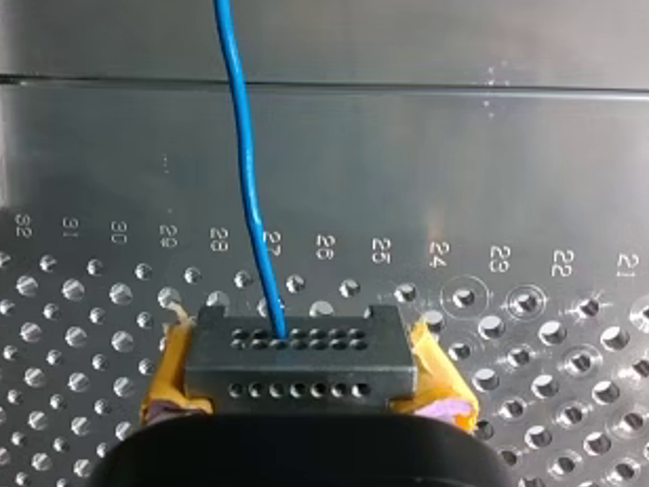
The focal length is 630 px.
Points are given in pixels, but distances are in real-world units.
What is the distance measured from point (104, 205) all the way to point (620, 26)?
0.184 meters

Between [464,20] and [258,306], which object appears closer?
[464,20]

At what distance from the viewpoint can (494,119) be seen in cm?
21.1

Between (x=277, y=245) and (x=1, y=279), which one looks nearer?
(x=277, y=245)

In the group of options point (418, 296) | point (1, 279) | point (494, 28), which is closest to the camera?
point (494, 28)

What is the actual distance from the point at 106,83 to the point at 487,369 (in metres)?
0.171

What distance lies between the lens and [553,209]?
21.5 centimetres

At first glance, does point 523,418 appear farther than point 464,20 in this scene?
Yes

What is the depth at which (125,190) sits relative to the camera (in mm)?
235

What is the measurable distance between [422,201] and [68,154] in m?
0.132

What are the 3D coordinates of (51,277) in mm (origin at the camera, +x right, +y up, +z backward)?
(-109, -13, -248)

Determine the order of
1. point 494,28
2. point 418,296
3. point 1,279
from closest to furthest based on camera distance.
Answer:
1. point 494,28
2. point 418,296
3. point 1,279

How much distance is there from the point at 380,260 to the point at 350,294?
0.017m

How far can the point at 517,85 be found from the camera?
20.8 cm

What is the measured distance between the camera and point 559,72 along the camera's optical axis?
20.5 cm

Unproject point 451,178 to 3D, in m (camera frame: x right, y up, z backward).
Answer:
(0.043, 0.022, -0.217)

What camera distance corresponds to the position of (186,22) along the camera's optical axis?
0.713ft

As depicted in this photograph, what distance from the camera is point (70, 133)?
0.763 feet

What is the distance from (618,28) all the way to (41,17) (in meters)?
0.192

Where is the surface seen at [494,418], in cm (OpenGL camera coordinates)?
(6.1, -6.3, -23.3)

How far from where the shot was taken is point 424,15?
206 mm

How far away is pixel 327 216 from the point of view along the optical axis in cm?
22.6

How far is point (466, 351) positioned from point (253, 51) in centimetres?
12.9
